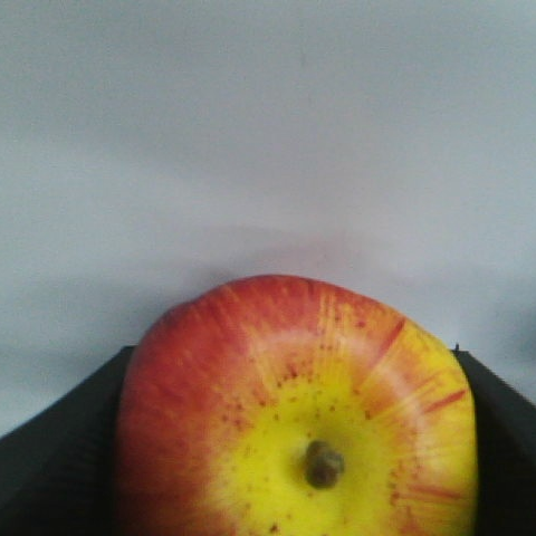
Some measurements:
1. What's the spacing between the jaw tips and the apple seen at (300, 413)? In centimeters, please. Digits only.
2.6
